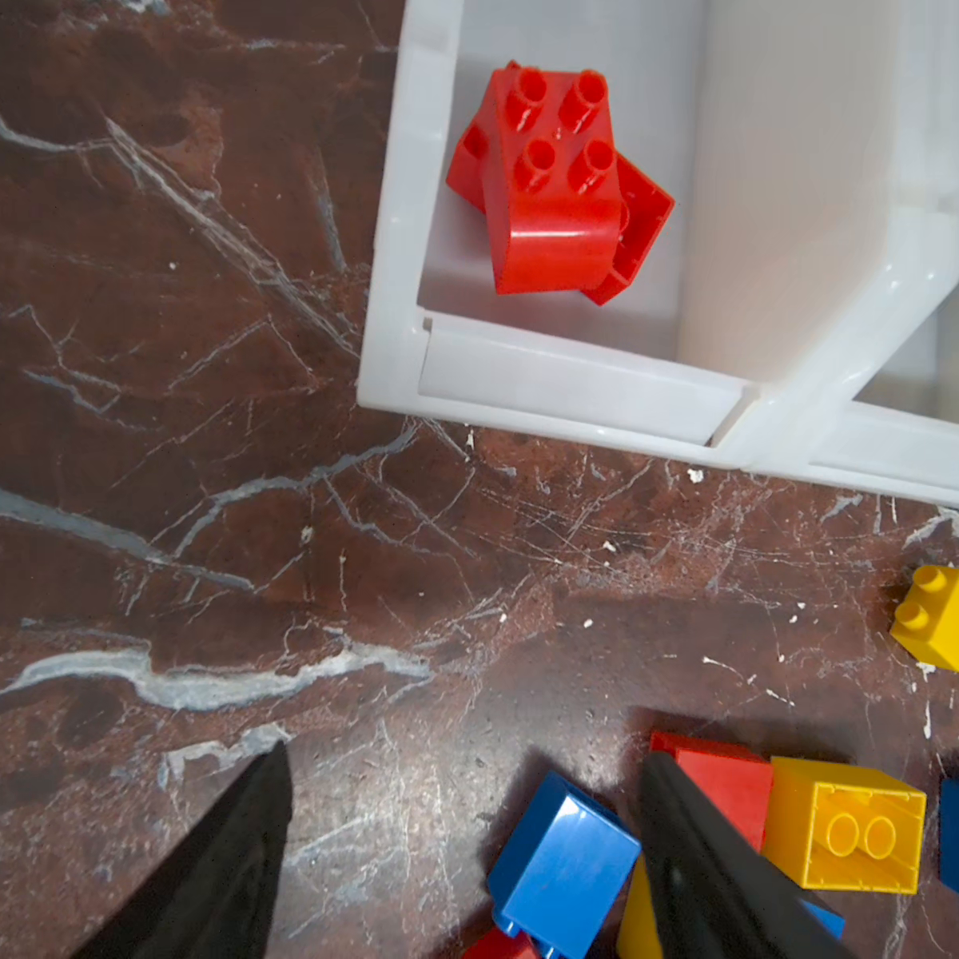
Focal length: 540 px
Drawing a vertical line through the yellow lego at [845, 817], how many of the blue lego at [569, 853] and the yellow lego at [845, 817] lie strictly to its right in the picture: one or none? Format: JSON
Answer: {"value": "none"}
Is a rightward move in the image the correct choice for getting from the blue lego at [569, 853] to the yellow lego at [845, 817]? Format: JSON
Answer: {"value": "yes"}
To set a cup down right next to the red lego at [734, 777], which side of the image should it go on, right or left? Format: JSON
Answer: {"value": "right"}
If the photo were rotated 90 degrees clockwise, which would be further right: the red lego at [734, 777] or the yellow brick at [941, 614]? Format: JSON
Answer: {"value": "the yellow brick"}
Held up as a printed transparency and seen from its reverse side, which side of the red lego at [734, 777] would the yellow brick at [941, 614] be on, right or left? Format: JSON
Answer: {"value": "left"}
